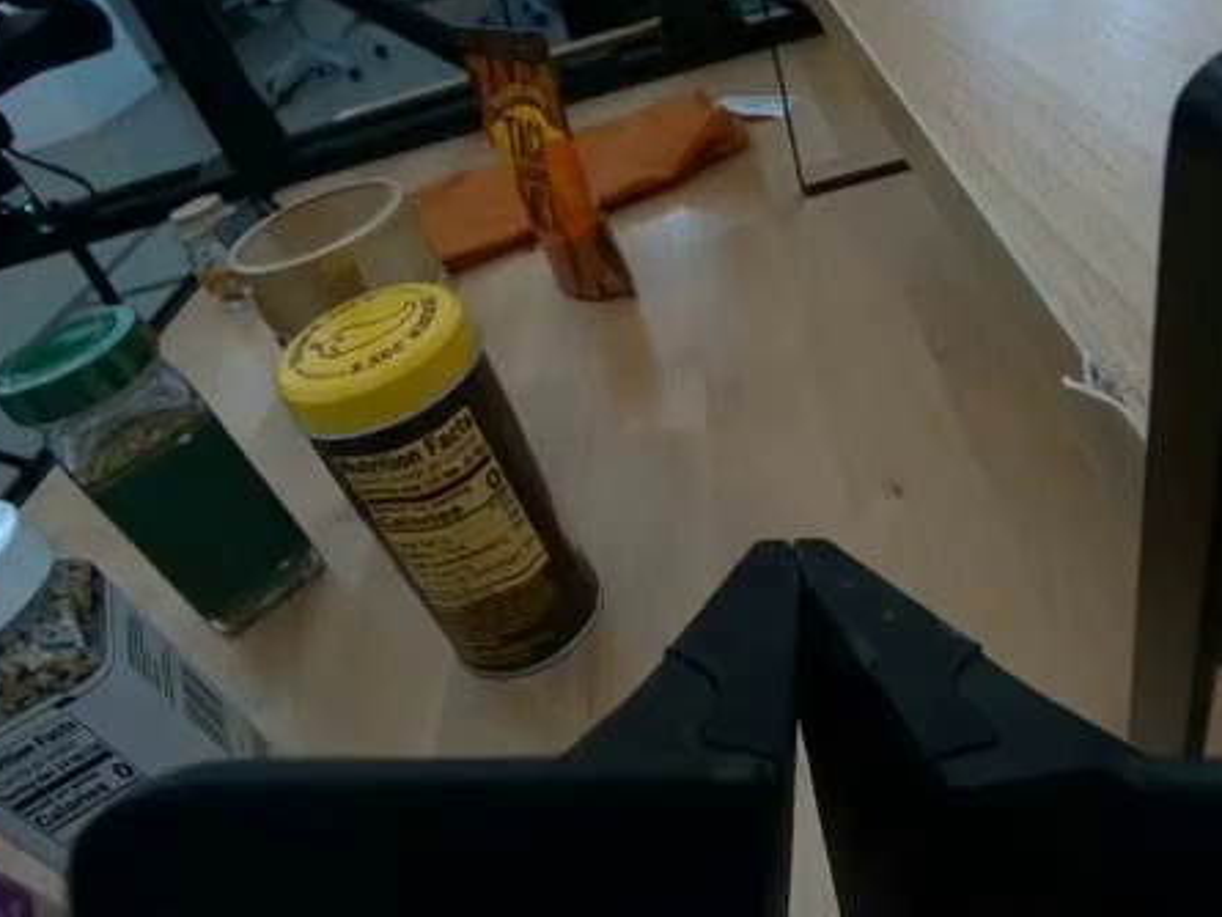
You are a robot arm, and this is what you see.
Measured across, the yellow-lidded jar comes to forty-six millimetres.
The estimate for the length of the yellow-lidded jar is one hundred seventeen millimetres.
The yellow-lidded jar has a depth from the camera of two hundred nineteen millimetres.
